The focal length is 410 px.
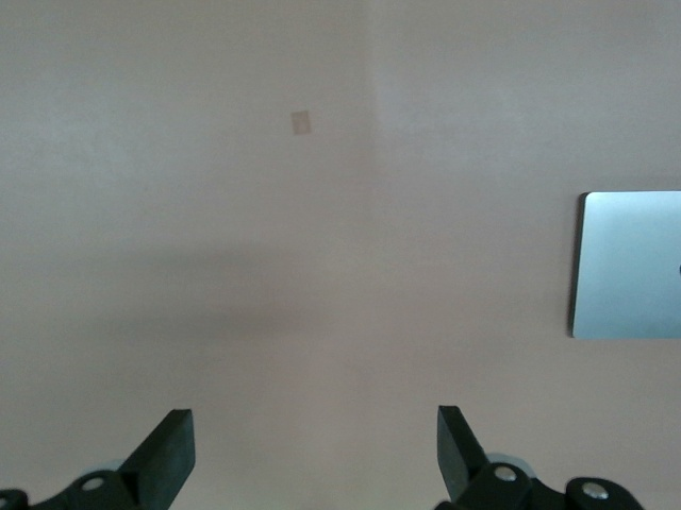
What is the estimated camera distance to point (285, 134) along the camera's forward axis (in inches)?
21.84

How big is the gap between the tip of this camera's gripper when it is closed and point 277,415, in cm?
51.1

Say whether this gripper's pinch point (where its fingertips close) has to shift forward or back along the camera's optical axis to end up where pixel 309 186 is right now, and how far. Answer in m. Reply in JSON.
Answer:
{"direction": "forward", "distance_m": 0.403}

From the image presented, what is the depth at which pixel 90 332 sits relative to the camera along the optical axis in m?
0.615

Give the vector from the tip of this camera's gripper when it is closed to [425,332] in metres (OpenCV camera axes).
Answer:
(0.129, 0.044, 0.439)

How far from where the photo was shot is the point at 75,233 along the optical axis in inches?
23.11

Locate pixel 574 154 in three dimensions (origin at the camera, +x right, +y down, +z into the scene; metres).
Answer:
(0.310, -0.142, 0.552)

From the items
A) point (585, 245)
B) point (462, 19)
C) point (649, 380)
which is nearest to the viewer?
point (462, 19)

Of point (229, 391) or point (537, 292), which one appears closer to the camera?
point (537, 292)

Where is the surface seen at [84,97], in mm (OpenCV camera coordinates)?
(-350, -220, 551)

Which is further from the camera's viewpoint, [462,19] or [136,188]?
[136,188]

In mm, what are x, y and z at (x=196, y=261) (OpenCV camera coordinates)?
(-212, 3, 591)

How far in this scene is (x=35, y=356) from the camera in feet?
2.049

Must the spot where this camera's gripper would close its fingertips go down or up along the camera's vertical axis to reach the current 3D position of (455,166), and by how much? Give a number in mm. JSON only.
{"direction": "up", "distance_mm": 189}

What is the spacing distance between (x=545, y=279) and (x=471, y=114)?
0.835 feet

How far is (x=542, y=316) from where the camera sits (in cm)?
59.5

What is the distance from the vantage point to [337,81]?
0.540 meters

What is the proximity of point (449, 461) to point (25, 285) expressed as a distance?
0.691 metres

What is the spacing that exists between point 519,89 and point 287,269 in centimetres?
39.4

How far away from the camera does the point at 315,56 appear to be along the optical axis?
535 mm

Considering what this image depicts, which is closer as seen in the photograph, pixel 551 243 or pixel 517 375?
pixel 551 243

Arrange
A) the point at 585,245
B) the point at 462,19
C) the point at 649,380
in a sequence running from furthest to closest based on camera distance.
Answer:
1. the point at 649,380
2. the point at 585,245
3. the point at 462,19

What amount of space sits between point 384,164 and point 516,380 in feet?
1.234

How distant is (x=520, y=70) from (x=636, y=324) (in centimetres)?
39.4

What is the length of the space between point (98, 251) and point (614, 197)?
72.5cm

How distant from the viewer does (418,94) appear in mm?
541

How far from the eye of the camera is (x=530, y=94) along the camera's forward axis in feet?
1.765
